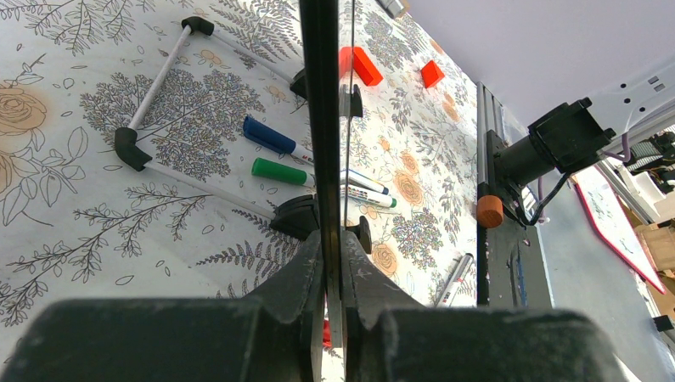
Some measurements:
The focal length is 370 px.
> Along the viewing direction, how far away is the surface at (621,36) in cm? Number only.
68.5
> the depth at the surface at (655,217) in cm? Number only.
126.3
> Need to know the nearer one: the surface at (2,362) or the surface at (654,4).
surface at (2,362)
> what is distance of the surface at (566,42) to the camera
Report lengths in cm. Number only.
71.4
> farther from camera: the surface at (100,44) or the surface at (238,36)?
surface at (238,36)
